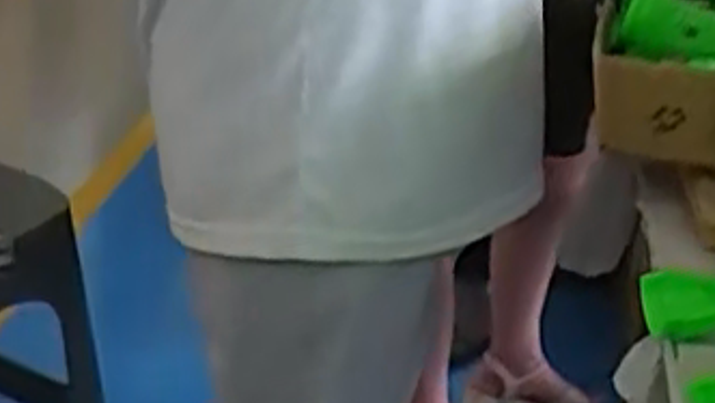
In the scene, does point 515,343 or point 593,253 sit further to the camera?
point 515,343

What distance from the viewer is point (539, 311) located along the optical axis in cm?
189.6

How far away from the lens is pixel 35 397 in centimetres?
168.9

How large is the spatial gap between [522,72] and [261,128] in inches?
8.83

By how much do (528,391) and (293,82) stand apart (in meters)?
1.192

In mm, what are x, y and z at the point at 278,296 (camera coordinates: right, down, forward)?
(-61, 74, 978)

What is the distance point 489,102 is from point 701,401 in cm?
41.5

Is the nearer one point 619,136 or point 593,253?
point 619,136

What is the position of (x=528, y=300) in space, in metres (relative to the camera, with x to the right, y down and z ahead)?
(0.256, 0.148, 1.881)

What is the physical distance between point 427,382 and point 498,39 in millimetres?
820

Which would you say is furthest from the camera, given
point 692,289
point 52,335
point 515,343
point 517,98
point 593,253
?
point 515,343

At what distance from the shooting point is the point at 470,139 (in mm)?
1056

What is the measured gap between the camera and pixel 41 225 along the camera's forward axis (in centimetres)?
135.8

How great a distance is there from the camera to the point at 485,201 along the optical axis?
1.096m

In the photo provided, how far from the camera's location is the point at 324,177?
102.4cm

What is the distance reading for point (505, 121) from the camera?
105.9 centimetres

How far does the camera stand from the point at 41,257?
1.329 m

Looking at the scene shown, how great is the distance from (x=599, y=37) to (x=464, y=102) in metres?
0.138

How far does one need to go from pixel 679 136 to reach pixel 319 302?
0.295 meters

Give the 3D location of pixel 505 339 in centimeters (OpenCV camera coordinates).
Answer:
(22.9, 21.4, 195.1)

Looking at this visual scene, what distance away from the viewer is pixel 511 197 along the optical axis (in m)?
1.113

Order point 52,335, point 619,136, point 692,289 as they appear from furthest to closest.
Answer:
point 52,335 → point 619,136 → point 692,289

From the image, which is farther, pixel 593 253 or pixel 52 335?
pixel 52 335
